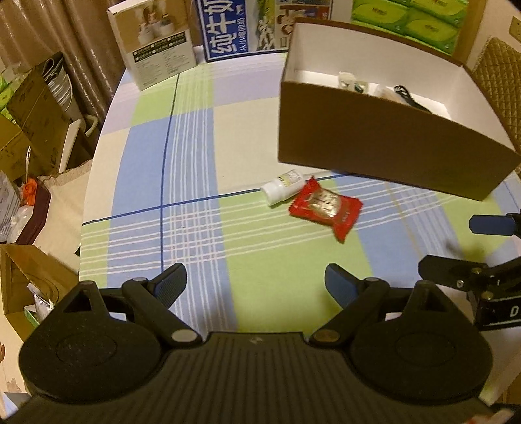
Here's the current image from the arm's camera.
(1) Someone facing the camera is told to glance toward the white box at pixel (150, 30). With 12 o'clock straight ahead, should they glance nearer 3 o'clock or 9 o'clock?
Solution: 3 o'clock
(2) Within the frame, could more equal-width items be lined up side by side to the left of the white box at pixel (150, 30) than to its right?
Solution: no
